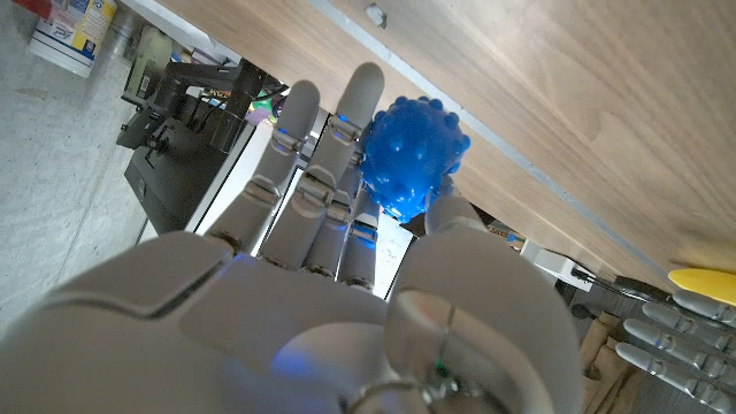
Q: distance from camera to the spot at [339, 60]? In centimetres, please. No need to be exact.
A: 26 centimetres
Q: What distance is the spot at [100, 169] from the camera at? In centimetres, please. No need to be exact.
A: 112 centimetres
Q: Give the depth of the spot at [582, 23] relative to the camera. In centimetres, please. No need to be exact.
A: 12 centimetres
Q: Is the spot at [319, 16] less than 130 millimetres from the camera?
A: No
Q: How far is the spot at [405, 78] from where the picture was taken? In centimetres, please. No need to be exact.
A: 23 centimetres
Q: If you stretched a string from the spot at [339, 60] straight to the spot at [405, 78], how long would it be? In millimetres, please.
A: 74 millimetres
